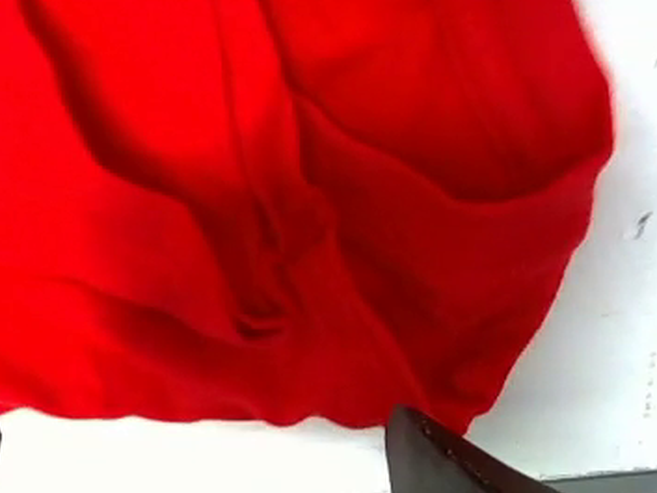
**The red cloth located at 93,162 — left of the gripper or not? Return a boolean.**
True

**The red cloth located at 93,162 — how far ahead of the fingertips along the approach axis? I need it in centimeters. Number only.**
5.8

